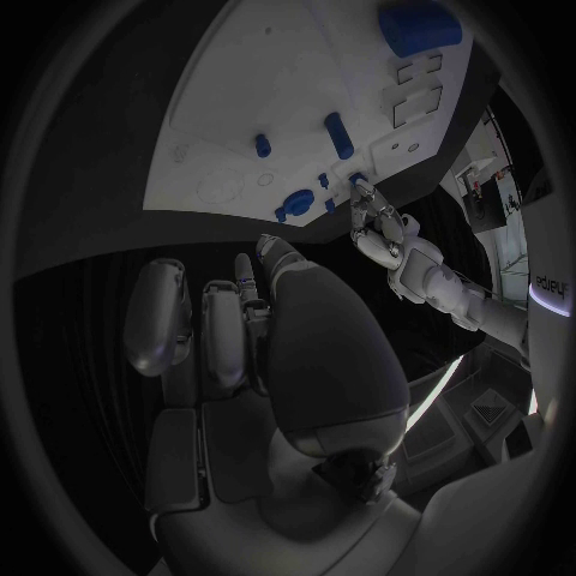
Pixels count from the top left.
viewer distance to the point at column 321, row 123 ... 13.1 cm
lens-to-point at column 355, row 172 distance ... 25.0 cm
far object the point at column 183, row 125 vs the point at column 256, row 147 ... the point at column 256, row 147
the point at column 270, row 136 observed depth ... 13.2 cm
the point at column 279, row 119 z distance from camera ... 11.7 cm
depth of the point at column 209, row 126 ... 9.9 cm
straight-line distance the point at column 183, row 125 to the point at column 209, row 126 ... 2.2 cm
